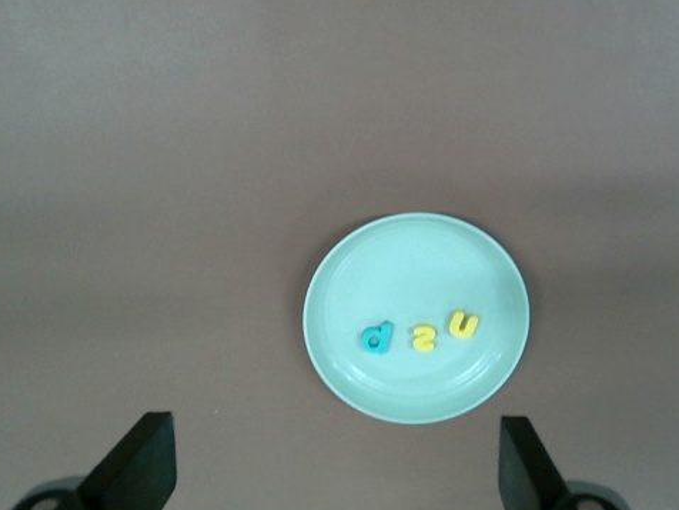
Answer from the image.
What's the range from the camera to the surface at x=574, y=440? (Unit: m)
0.534
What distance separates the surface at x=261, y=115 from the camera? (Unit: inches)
18.3
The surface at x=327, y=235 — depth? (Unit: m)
0.491
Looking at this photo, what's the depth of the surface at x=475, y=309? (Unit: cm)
49.7
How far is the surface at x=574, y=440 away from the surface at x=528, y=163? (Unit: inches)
11.0
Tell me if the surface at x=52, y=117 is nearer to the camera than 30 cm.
no
